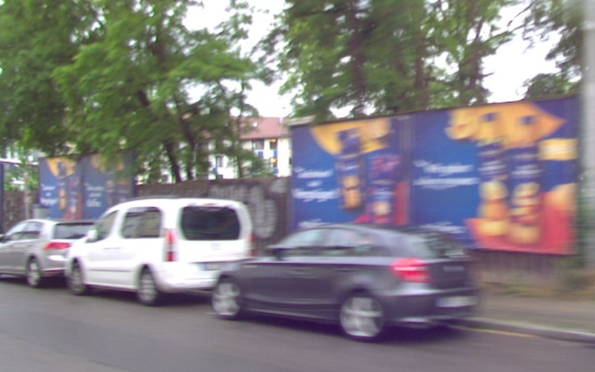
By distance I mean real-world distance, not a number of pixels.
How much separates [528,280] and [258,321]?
4.78 metres

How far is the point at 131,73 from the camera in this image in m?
19.1

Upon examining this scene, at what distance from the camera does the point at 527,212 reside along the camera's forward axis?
444 inches

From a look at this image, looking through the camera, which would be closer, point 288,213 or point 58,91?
point 288,213

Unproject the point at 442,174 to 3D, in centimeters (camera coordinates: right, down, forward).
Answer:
(273, -21, 1275)

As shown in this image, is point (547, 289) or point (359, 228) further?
point (359, 228)

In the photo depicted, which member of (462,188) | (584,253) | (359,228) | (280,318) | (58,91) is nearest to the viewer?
(280,318)

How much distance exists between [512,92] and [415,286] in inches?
914

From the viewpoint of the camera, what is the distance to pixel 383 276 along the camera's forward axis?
7.97 metres

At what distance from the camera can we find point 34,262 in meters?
15.5

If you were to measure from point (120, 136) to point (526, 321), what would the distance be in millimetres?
13601

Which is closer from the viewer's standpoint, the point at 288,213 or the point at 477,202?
the point at 477,202

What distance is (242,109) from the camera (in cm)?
1912

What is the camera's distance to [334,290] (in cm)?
841

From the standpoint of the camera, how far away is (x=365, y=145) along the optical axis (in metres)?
14.4

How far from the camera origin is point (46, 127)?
22040 millimetres

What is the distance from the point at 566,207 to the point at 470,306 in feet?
12.1

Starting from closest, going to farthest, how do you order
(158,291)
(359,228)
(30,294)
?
(158,291) → (359,228) → (30,294)

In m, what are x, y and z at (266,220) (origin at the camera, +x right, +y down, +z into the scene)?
(-0.70, 0.81, 17.04)

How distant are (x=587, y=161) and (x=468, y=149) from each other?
233 centimetres

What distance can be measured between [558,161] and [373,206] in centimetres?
435

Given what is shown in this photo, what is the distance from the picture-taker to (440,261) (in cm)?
878

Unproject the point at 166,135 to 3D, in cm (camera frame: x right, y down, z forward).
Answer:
(-363, -140, 2066)
